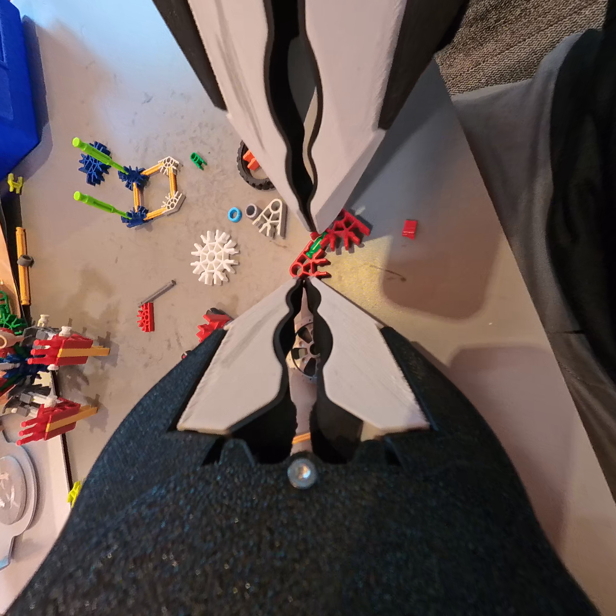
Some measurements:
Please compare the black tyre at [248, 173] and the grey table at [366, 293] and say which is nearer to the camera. the grey table
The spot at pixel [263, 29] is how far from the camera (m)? approximately 0.072 m
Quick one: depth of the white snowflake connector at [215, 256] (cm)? approximately 18.4 cm
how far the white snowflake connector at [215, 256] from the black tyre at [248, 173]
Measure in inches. approximately 2.4 in
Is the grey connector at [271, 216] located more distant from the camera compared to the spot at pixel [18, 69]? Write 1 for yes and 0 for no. 0
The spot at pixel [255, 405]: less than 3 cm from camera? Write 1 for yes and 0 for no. 0
